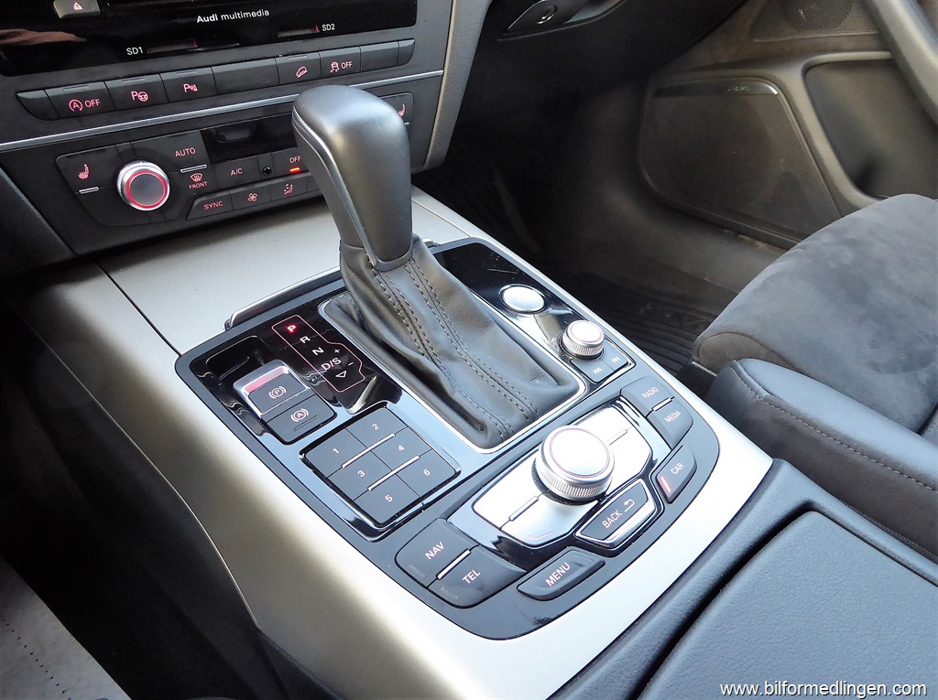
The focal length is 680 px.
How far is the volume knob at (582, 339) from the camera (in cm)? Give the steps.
Edge pixels: (560, 339), (604, 339)
Real span ~ 2.8 cm
Span in the image = 604 - 560 = 44 px
Distance = focal length * real span / span in the image = 680 * 2.8 / 44 = 43.3 cm
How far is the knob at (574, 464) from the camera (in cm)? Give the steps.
Edge pixels: (534, 463), (614, 463)
Real span ~ 4.0 cm
Span in the image = 614 - 534 = 80 px
Distance = focal length * real span / span in the image = 680 * 4.0 / 80 = 34.0 cm
